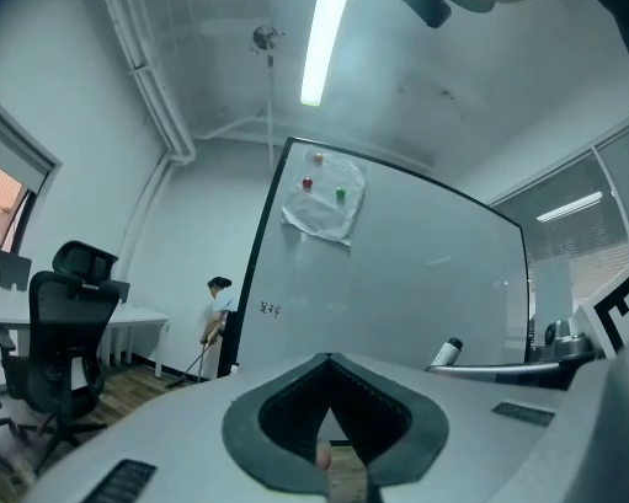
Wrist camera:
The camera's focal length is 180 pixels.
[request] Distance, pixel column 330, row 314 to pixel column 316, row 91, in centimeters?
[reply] 180.9 centimeters
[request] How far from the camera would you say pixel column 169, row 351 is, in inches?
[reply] 67.6 inches
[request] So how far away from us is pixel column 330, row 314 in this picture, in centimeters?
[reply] 44.4 centimeters
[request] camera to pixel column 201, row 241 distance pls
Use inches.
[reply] 82.1 inches
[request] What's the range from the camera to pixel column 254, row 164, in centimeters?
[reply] 245.1 centimeters
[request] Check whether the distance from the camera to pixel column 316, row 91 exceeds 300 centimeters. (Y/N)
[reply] N
